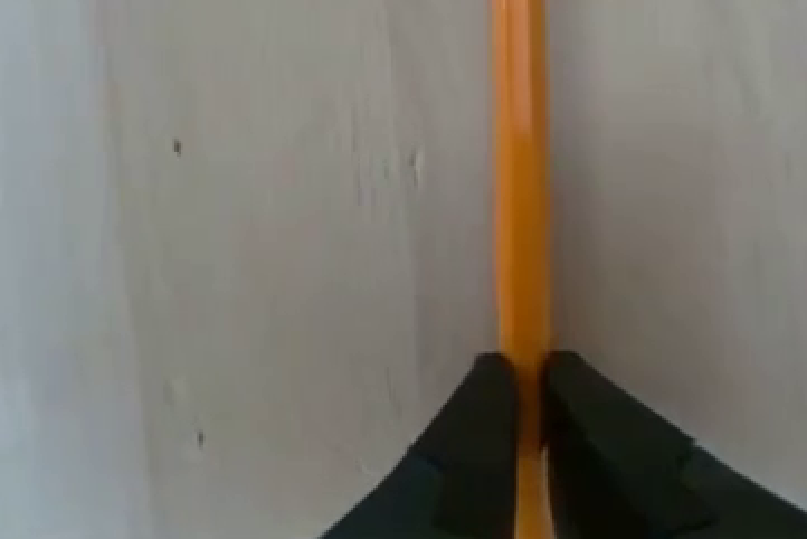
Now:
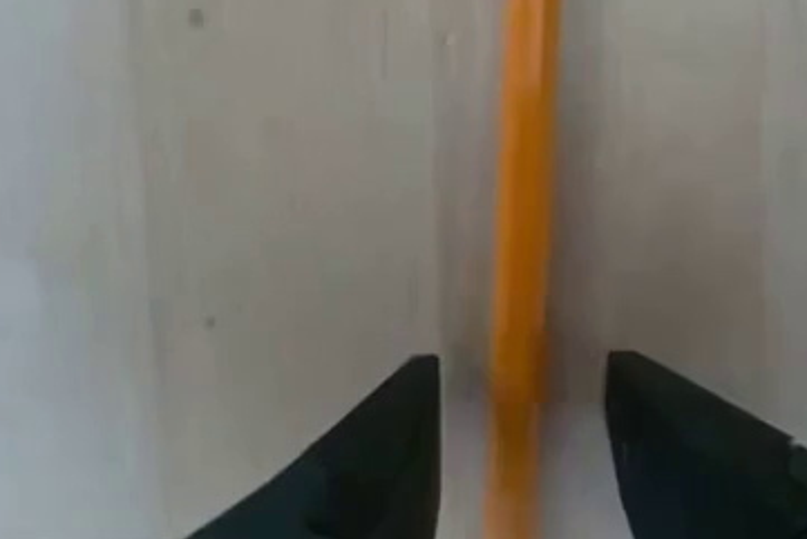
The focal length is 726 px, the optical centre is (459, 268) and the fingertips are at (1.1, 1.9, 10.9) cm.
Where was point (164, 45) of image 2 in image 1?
[147, 174]
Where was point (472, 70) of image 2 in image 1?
[441, 195]
